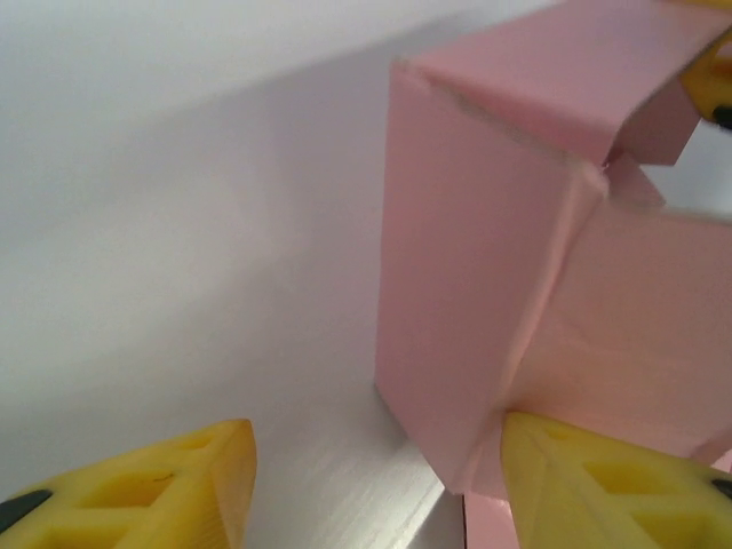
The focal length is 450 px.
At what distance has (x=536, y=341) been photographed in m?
0.079

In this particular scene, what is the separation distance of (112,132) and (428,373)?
0.122m

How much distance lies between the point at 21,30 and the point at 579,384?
0.187 metres

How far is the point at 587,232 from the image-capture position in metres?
0.064

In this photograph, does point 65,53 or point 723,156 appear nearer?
point 65,53

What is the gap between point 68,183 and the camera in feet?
0.424

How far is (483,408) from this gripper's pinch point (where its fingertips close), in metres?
0.024

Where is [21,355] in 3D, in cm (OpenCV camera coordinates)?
(-8.4, 2.0, 11.0)

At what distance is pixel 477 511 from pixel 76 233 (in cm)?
14.7

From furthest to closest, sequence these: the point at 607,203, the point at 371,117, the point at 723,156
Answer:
the point at 723,156 → the point at 371,117 → the point at 607,203

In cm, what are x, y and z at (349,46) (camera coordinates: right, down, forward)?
(-0.6, -10.4, 20.3)

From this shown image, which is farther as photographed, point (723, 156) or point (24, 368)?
point (723, 156)

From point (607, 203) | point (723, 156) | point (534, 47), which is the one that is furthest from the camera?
point (723, 156)

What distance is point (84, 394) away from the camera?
0.112 metres

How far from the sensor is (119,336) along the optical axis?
0.120m

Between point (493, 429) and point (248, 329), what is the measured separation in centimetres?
7.6

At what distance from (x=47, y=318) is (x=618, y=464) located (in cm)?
13.1

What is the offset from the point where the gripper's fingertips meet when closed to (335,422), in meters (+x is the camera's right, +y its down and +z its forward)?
(-0.010, 0.010, 0.042)

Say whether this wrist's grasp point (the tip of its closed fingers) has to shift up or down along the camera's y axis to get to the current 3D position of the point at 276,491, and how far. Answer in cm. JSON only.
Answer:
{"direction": "down", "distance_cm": 2.4}

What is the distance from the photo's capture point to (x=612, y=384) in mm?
81

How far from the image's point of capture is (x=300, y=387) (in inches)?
5.33

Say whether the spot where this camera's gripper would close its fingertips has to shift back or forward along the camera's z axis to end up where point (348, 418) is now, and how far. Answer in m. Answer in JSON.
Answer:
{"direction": "forward", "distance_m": 0.045}

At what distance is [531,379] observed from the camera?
0.277ft

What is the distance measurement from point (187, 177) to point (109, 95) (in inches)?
1.47

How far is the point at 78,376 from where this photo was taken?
11.3 centimetres

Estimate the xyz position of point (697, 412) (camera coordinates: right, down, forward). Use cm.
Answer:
(6.1, 2.5, 8.0)
